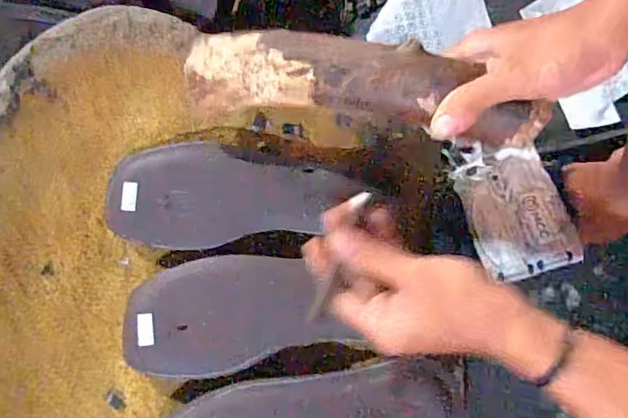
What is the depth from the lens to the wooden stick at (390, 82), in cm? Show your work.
Edge pixels: (186, 59), (551, 109)
Physical size parallel to the image plane ≈ 27.2 cm
Apparent size = √((551 − 186)² + (109 − 59)²) = 368 px
Focal length ≈ 510 px
Depth = focal length × physical size / apparent size = 510 × 27.2 / 368 = 37.7 cm
